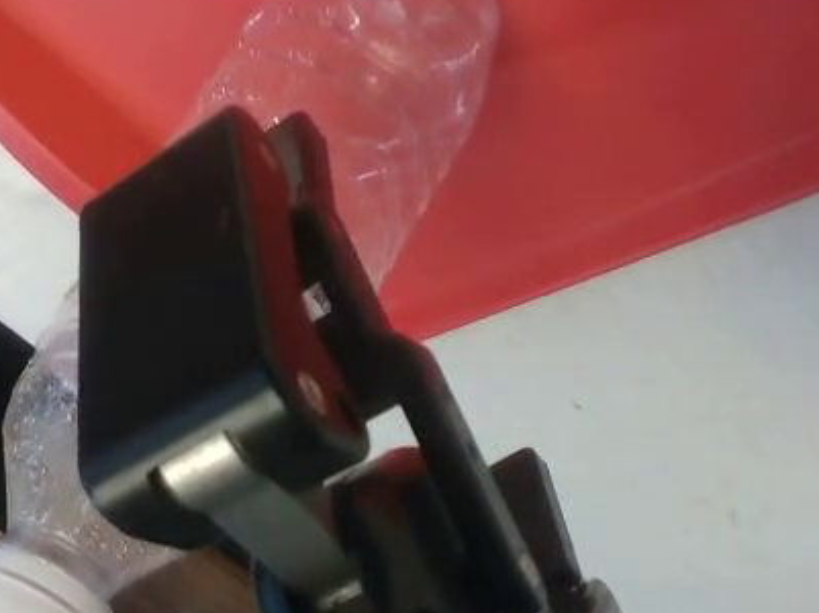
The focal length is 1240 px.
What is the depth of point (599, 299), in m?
0.44
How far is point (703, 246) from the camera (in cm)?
39.9
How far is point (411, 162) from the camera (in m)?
0.34
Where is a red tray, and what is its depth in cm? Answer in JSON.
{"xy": [666, 103], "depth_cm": 35.5}
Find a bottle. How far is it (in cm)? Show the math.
Position in the image: (380, 52)
Edges: (250, 18), (460, 145)
Span in the image = √((460 - 250)² + (145 - 18)²) = 245 px
True span ≈ 7.0 cm
Depth = focal length × true span / span in the image = 1240 × 7.0 / 245 = 35.4 cm
